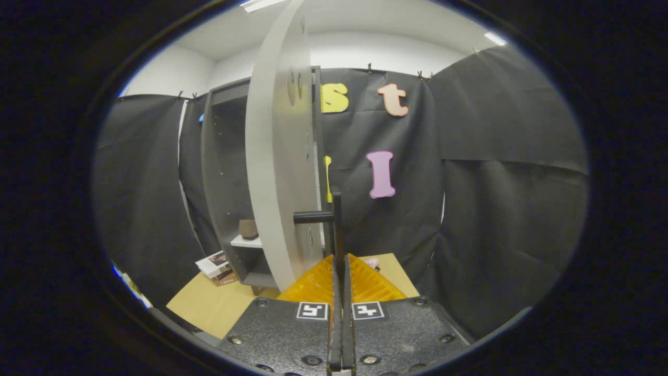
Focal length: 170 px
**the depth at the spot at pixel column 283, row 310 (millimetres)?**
~54 millimetres

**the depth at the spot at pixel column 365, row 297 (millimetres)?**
~72 millimetres

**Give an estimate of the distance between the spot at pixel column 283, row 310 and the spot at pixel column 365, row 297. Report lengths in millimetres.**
~41 millimetres

